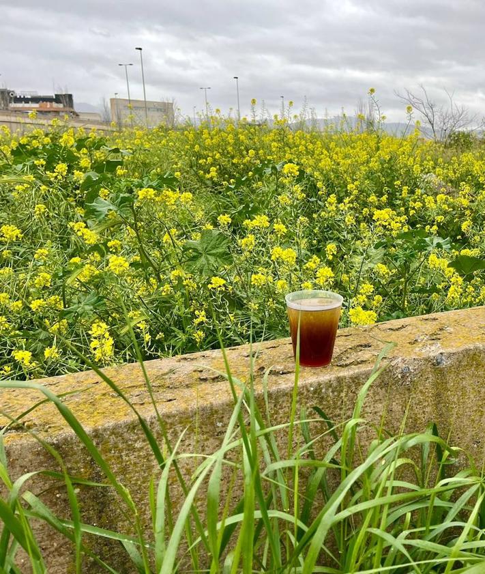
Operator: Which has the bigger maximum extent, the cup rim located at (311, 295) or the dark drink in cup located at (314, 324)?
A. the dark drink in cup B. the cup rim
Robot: A.
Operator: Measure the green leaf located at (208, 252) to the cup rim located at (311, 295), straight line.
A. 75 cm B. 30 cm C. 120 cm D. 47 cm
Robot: D.
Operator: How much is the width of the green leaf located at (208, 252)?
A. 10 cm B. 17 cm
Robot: A.
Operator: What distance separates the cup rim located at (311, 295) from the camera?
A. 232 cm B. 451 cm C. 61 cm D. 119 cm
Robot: D.
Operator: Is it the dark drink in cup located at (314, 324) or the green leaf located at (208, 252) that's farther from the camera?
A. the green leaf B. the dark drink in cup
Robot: A.
